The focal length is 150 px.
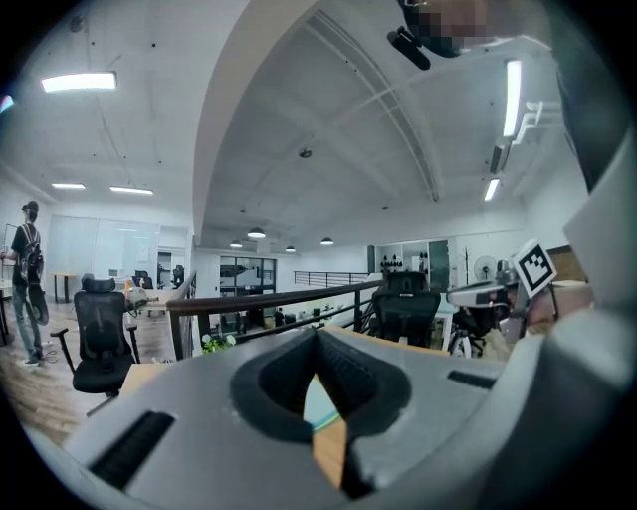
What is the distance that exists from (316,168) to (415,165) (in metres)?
2.405

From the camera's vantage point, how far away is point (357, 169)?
3.274m

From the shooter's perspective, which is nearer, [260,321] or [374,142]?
[374,142]

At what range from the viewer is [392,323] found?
1076 millimetres

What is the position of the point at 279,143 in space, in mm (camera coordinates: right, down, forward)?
(-727, -2160, 2492)

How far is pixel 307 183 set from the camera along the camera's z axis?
3.897 meters

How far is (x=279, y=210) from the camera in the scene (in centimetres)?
548.6

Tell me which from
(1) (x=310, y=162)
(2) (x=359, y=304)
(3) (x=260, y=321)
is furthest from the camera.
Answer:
(3) (x=260, y=321)

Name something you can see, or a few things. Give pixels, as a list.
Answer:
- standing person (29, 279)

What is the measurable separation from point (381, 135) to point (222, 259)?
706.5cm

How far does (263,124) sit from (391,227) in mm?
5192

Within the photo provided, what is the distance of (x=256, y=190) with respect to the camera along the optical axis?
4067mm

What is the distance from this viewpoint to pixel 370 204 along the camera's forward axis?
5101 mm

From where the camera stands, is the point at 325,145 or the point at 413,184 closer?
the point at 325,145

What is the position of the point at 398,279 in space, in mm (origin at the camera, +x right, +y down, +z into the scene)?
(609, 184, 1024)

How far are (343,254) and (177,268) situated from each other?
6897 millimetres

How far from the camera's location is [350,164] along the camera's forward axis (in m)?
3.114

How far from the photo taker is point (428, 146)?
219.7cm
